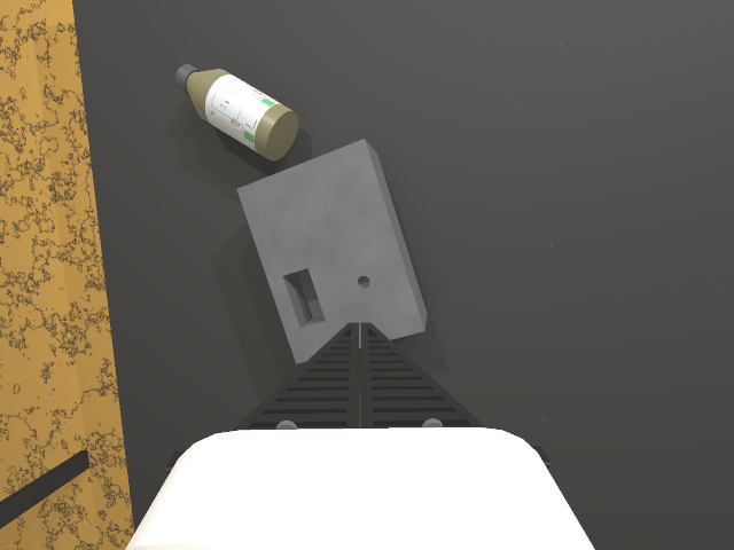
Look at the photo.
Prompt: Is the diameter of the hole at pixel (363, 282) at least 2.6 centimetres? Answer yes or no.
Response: No

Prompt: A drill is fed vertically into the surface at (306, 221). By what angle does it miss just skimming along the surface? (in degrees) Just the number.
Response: 90

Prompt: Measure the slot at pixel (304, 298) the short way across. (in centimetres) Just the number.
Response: 2.9

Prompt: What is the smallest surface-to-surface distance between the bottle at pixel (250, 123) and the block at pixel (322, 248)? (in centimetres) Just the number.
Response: 2.7

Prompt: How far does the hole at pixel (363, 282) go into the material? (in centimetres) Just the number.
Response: 0.7

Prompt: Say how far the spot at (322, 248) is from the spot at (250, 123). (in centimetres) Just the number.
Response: 14.9

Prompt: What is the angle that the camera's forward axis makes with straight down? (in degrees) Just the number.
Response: 14

